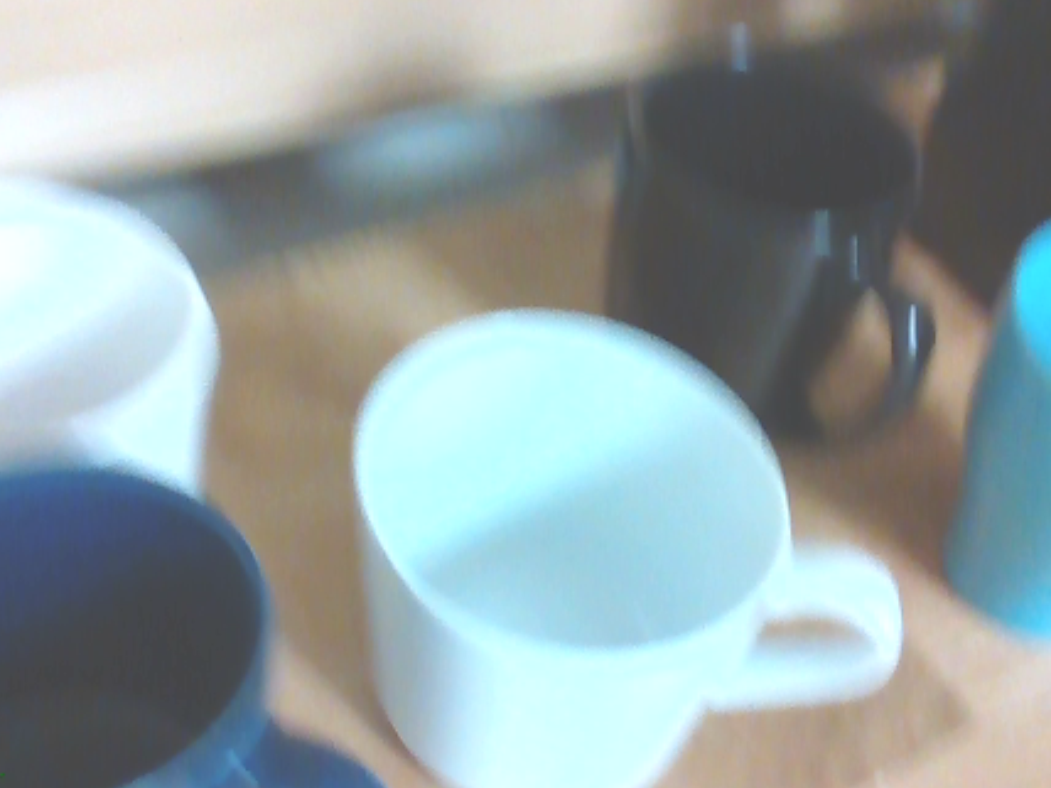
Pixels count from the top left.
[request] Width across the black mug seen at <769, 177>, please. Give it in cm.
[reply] Approximately 7.8 cm.
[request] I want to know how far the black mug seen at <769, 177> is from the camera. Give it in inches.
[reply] Approximately 18.1 in.
